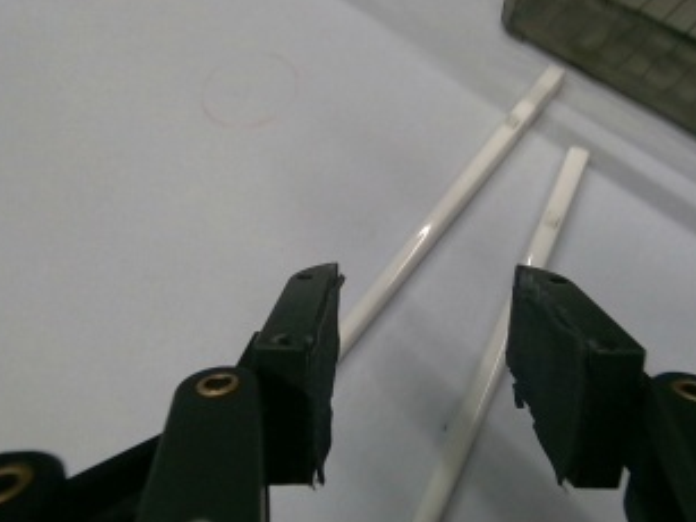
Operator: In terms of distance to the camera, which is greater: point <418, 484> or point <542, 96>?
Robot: Point <542, 96>.
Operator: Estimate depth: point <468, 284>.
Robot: 149 mm.
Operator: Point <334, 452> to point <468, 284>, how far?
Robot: 62 mm.
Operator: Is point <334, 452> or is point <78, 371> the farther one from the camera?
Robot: Point <78, 371>.
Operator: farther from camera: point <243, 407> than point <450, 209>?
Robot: No.
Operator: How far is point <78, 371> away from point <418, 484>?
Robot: 108 mm.
